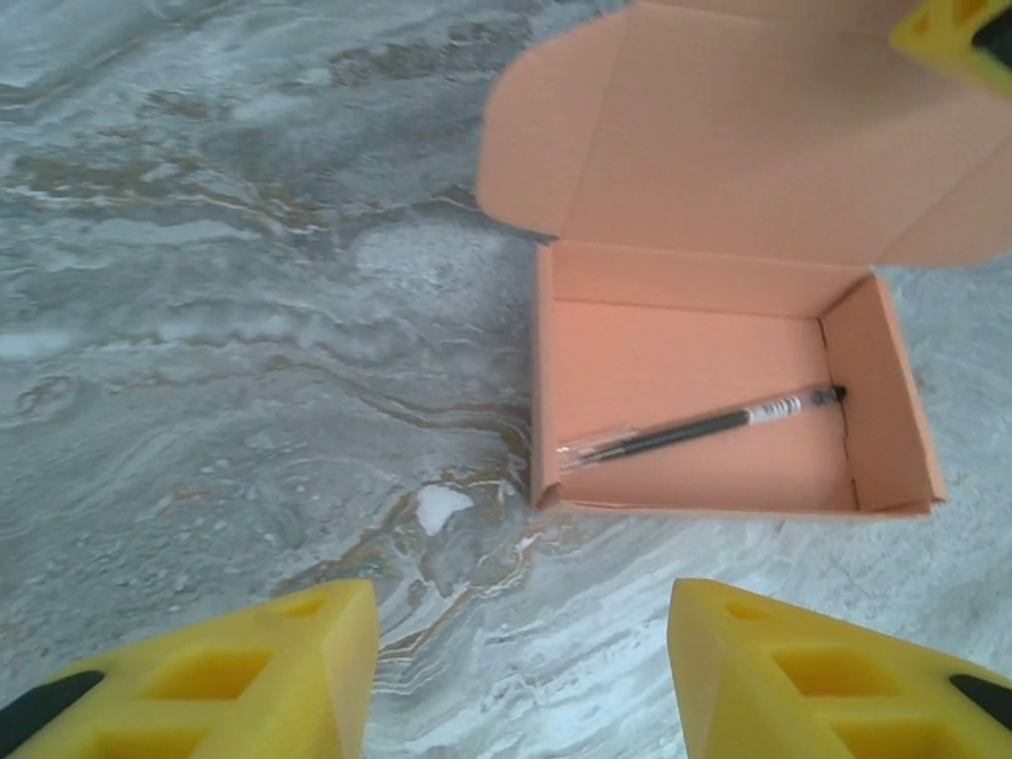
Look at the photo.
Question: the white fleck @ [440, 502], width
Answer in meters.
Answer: 0.019

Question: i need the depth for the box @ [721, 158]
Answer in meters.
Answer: 0.211

